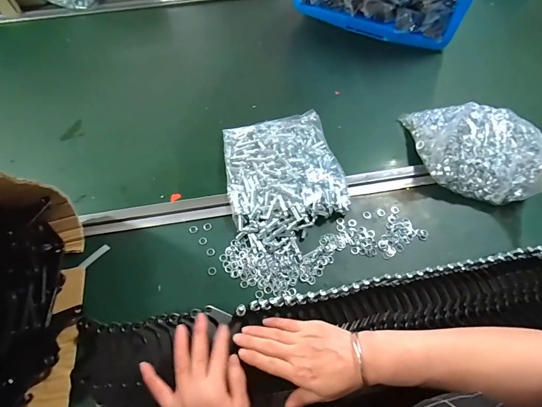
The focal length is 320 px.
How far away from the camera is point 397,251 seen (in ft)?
1.67

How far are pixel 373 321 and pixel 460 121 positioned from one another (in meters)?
0.36

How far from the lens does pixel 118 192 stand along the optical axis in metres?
0.57

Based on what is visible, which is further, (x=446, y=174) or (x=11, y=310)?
(x=446, y=174)

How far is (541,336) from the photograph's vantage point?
33.4 centimetres

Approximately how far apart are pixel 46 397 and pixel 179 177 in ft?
1.19

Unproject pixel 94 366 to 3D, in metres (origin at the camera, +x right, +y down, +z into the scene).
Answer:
(-0.225, 0.208, 0.409)

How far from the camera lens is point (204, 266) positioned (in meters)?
0.50

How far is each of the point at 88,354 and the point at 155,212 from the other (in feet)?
0.74

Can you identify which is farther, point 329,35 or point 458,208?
point 329,35

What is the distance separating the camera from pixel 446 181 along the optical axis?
1.760 feet

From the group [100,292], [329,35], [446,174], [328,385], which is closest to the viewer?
[328,385]

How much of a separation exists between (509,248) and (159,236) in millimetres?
562

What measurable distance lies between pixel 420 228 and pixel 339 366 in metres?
0.27

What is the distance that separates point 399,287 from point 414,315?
0.135 feet

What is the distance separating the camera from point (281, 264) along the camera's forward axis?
1.613ft

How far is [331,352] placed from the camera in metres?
0.38

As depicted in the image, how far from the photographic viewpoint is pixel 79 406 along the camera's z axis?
1.355 ft

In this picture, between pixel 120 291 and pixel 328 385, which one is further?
pixel 120 291

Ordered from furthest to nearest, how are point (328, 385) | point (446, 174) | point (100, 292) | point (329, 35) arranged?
1. point (329, 35)
2. point (446, 174)
3. point (100, 292)
4. point (328, 385)

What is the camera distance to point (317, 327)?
1.317 feet

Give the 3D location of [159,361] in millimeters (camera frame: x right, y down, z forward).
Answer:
(-144, 205, 416)

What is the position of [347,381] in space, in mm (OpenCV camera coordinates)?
(87, 201, 362)
